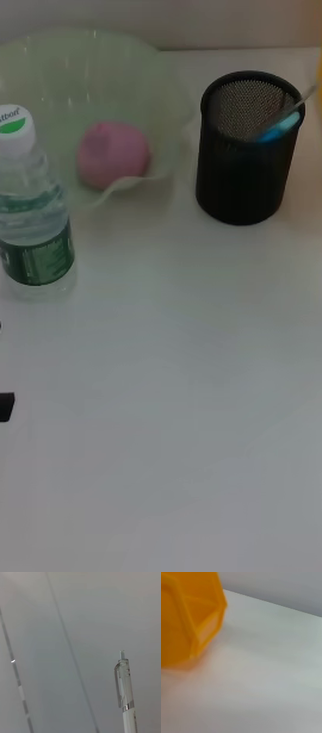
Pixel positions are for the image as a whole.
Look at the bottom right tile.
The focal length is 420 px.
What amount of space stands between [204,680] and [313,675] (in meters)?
0.166

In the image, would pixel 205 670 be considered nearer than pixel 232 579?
Yes

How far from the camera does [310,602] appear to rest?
0.881 meters

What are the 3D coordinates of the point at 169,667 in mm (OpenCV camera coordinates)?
(-90, 18, 527)

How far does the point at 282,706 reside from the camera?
0.501 meters

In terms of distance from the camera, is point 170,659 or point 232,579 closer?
point 170,659

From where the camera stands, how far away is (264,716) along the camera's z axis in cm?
47.2

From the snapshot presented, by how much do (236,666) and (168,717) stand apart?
16.0cm

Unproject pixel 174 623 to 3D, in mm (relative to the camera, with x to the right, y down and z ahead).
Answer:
(-76, -33, 479)

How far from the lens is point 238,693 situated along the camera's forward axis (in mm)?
504

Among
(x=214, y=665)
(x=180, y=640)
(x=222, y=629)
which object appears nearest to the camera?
(x=180, y=640)

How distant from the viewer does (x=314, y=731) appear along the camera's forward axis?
46.6 centimetres

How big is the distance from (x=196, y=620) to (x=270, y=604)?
0.942 ft

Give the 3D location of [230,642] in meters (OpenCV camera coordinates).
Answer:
(-0.016, -0.015, 0.639)

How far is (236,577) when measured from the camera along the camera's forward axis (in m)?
0.895

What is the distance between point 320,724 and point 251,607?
0.382m

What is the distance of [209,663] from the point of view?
0.560m

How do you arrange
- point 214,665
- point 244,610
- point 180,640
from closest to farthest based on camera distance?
point 180,640
point 214,665
point 244,610

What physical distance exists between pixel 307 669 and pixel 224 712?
0.189 metres

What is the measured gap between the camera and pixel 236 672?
553 mm

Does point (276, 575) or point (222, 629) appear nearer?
point (222, 629)

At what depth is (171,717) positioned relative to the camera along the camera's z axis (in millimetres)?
435

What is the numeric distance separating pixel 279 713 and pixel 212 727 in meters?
0.088
